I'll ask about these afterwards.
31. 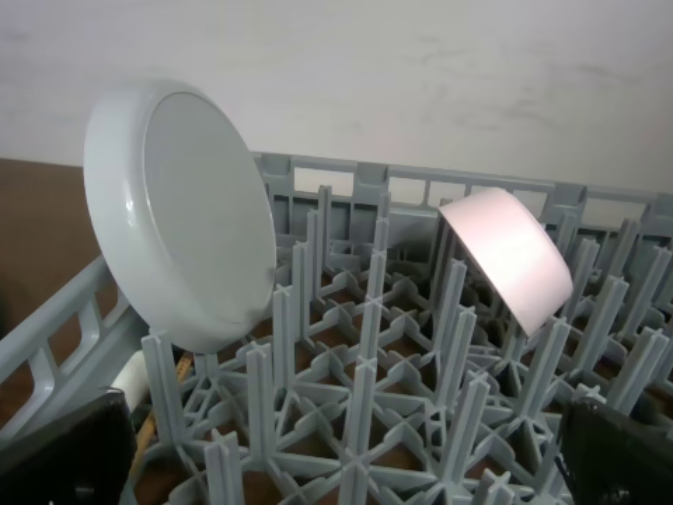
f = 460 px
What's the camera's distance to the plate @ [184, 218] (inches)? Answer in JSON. {"result_in": 10.2}
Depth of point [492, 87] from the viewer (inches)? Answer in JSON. {"result_in": 21.1}
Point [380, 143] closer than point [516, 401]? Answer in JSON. {"result": false}
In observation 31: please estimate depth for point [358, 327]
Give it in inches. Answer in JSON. {"result_in": 14.7}
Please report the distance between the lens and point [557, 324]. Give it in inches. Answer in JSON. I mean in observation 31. {"result_in": 9.9}
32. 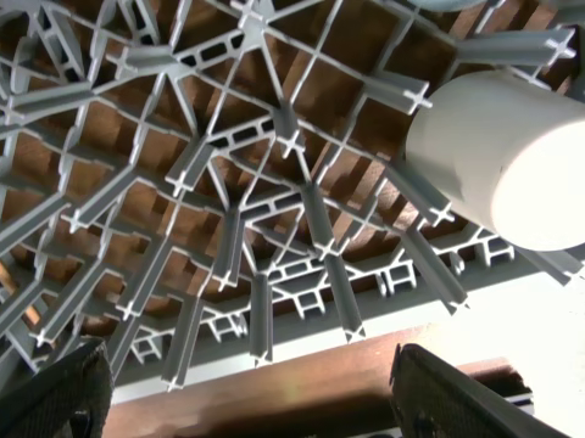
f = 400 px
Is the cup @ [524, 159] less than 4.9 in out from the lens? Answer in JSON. {"result": false}
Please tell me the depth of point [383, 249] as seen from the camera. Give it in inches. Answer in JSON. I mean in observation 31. {"result_in": 14.3}
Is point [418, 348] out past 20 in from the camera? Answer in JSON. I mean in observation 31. {"result": false}
